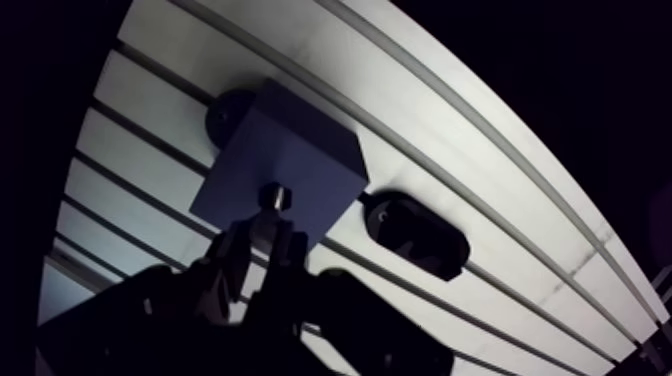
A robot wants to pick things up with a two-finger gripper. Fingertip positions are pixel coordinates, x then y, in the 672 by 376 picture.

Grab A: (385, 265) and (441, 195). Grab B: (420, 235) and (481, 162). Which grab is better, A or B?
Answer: A

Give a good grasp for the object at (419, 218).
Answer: [[404, 262], [438, 209]]

